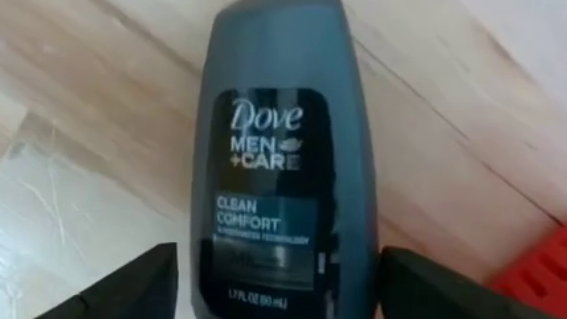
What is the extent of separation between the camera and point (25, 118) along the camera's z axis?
0.109 meters

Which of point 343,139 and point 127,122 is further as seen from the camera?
point 127,122

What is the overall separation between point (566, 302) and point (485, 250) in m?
0.028

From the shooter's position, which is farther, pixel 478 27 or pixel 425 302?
pixel 478 27

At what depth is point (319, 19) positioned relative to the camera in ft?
0.293

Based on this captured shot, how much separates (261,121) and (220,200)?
2.0 centimetres

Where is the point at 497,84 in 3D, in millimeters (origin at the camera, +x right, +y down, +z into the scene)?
(55, -19, 120)

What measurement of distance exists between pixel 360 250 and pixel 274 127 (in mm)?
32

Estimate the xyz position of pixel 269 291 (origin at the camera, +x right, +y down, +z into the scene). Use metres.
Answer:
(-0.003, 0.028, 0.090)

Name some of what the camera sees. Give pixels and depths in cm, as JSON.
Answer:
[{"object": "dark grey Dove roll-on", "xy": [273, 171], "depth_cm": 8.9}]

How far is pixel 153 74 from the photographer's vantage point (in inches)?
4.28

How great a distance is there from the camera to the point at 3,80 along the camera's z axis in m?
0.105

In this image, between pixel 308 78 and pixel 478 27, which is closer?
pixel 308 78

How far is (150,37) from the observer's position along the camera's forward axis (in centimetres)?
10.5

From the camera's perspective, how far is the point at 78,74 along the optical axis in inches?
4.19

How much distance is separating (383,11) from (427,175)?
0.047 meters

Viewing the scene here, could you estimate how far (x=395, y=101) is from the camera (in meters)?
0.118

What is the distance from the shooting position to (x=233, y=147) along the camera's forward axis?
0.300 ft
